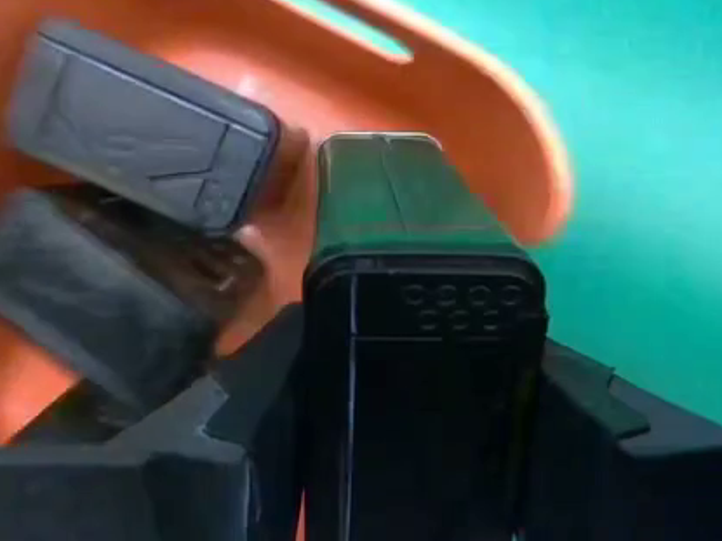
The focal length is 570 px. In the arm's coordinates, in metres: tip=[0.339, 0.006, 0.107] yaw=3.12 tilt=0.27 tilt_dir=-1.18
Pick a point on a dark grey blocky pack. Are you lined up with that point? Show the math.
Dark grey blocky pack: pixel (416, 246)
Going straight down, the gripper lands at: (389, 326)
Offset right in the picture ~ 0.005 m
Offset up in the picture ~ 0.020 m
Picture right, in the arm's axes = (cos(yaw), sin(yaw)) = (cos(3.12), sin(3.12)) = (-1.000, 0.022)
Picture up, in the arm's axes = (-sin(yaw), cos(yaw)) = (-0.022, -1.000)
Move = offset right * picture right + offset up * picture up = 0.005 * (-1.000, 0.022) + 0.020 * (-0.022, -1.000) = (-0.005, -0.020) m
Target = tip + move = (0.339, 0.006) + (-0.005, -0.020) = (0.334, -0.014) m
Length of the move = sqrt((-0.005)**2 + (-0.020)**2) = 0.021 m
Lined up (within 0.02 m)? 0.021 >= 0.02, so no
